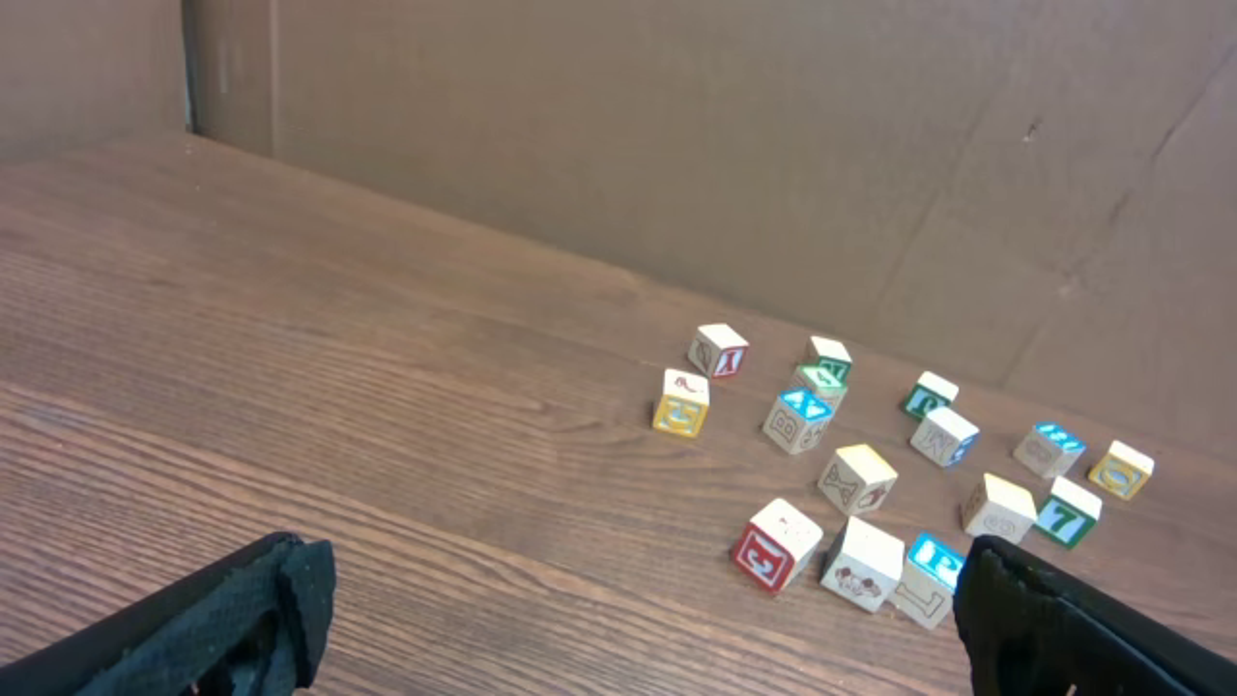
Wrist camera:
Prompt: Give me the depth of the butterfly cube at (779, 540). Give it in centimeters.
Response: 30.8 centimeters

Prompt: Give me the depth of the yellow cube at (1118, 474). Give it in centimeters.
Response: 49.3 centimeters

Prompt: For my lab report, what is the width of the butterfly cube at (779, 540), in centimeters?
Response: 4.2 centimeters

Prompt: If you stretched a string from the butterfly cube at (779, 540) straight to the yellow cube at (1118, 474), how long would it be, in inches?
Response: 14.5 inches

